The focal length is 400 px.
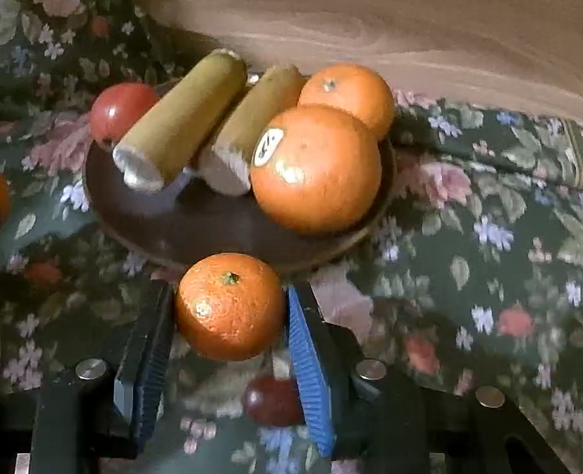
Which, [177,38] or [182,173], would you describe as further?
[177,38]

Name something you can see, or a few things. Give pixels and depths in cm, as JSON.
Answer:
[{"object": "flowered cloth", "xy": [531, 286], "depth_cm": 20.6}, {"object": "red apple", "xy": [121, 110], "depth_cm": 20.7}, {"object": "dark brown plate", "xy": [173, 234], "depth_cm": 20.4}, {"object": "small dark red fruit", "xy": [271, 400], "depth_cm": 14.5}]

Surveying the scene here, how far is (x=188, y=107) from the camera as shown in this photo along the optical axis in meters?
0.205

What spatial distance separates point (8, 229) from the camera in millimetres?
207

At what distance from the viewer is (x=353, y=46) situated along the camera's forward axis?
0.314 metres

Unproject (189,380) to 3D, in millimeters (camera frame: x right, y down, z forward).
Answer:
(-42, 63, 162)

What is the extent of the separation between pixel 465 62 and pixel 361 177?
20.7 centimetres

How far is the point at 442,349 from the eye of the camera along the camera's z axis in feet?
0.594

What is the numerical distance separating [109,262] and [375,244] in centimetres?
14.6

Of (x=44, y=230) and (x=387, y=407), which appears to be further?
(x=44, y=230)

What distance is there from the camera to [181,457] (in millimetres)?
139

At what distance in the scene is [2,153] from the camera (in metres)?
0.246

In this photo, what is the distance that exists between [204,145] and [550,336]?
0.220m

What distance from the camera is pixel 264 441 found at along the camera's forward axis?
14.7 cm

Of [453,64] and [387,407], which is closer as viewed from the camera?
[387,407]

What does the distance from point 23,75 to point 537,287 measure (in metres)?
0.399

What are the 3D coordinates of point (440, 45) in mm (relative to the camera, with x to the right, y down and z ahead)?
(131, -155, 295)

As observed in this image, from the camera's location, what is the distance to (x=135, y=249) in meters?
0.183
